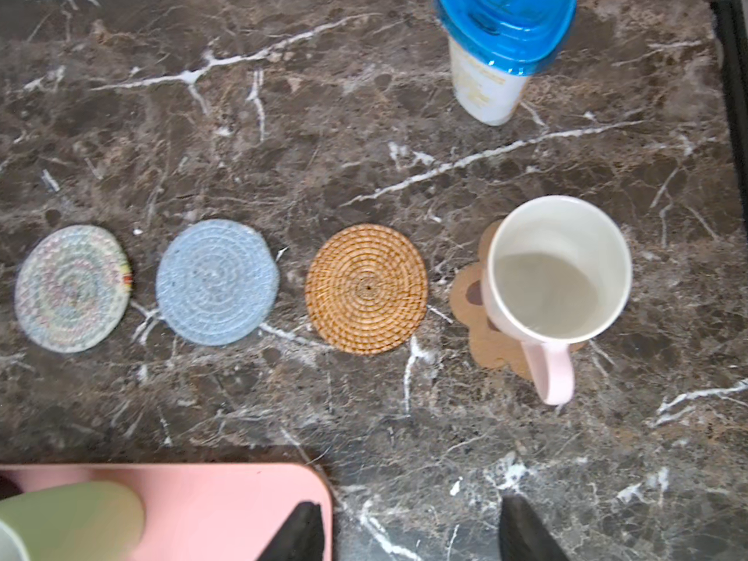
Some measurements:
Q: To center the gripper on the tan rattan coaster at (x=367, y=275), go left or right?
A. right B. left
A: B
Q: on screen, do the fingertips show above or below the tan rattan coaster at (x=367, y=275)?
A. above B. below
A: B
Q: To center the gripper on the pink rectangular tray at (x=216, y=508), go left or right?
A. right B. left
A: B
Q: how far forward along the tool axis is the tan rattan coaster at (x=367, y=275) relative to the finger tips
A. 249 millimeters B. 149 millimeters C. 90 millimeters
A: A
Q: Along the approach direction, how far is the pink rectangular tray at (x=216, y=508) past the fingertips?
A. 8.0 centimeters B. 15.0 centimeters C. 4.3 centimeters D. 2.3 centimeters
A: B
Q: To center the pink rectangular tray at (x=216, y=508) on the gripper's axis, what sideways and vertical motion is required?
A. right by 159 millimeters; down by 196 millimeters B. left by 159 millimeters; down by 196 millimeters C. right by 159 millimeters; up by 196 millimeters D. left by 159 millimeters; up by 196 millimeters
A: B
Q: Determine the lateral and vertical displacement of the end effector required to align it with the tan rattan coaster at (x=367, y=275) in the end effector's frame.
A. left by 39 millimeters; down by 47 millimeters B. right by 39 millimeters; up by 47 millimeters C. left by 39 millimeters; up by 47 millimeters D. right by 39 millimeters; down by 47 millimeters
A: A
